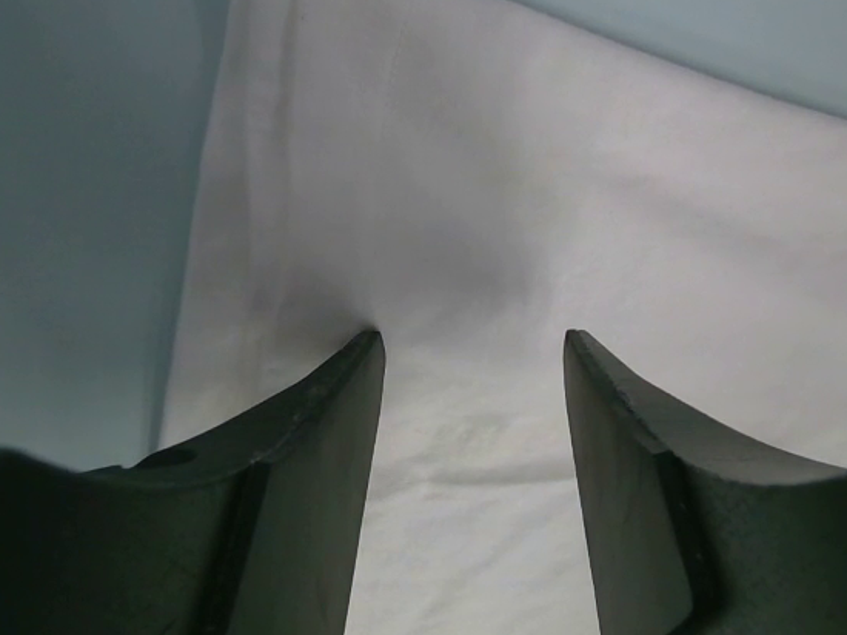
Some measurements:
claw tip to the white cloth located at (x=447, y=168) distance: 0.04 m
